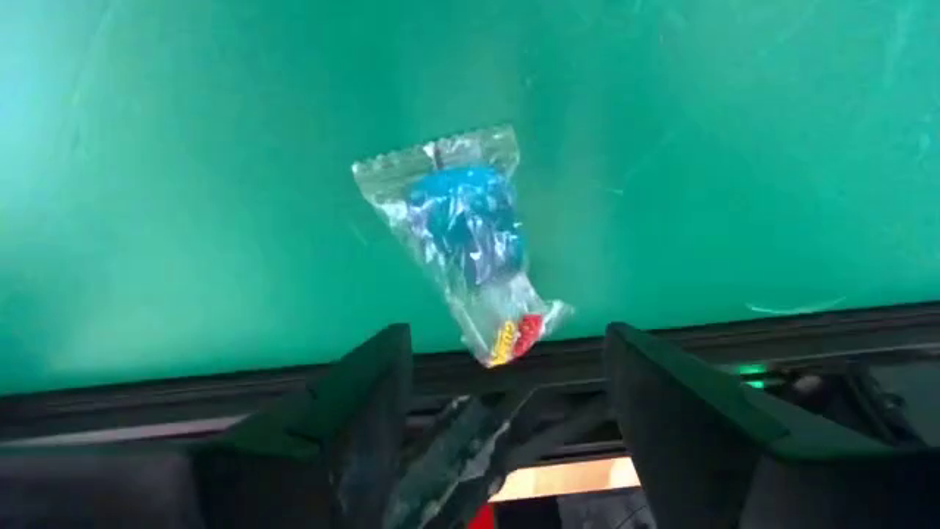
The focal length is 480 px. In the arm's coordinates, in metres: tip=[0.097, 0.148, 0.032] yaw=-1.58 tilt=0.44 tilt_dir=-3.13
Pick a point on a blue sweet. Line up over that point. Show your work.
Blue sweet: pixel (463, 237)
Going straight down, the gripper lands at: (507, 247)
Offset right in the image ~ -0.012 m
Offset up in the image ~ 0.005 m
Image right, in the arm's axes = (cos(yaw), sin(yaw)) = (cos(-1.58), sin(-1.58)) = (-0.009, -1.000)
Image up, in the arm's axes = (-sin(yaw), cos(yaw)) = (1.000, -0.009)
Move = offset right * image right + offset up * image up = -0.012 * (-0.009, -1.000) + 0.005 * (1.000, -0.009) = (0.005, 0.012) m
Target = tip + move = (0.097, 0.148) + (0.005, 0.012) = (0.102, 0.160) m
Length of the move = sqrt(0.005**2 + 0.012**2) = 0.013 m
Lined up before the move (within 0.02 m)? 0.013 < 0.02, so yes
